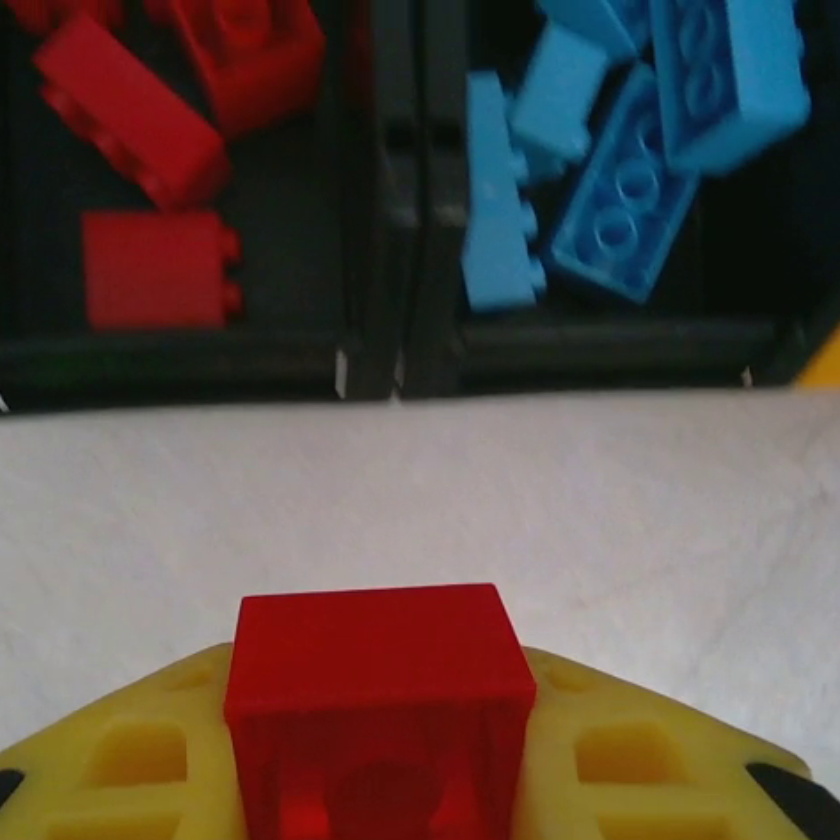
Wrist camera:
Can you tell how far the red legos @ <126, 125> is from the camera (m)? 0.186 m
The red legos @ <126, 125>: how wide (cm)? 2.5 cm
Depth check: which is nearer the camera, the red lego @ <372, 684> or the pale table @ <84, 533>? the red lego
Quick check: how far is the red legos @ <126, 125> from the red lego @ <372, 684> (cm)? 17.2 cm
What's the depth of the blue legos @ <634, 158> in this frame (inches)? 8.3 in
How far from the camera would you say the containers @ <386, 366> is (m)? 0.183 m
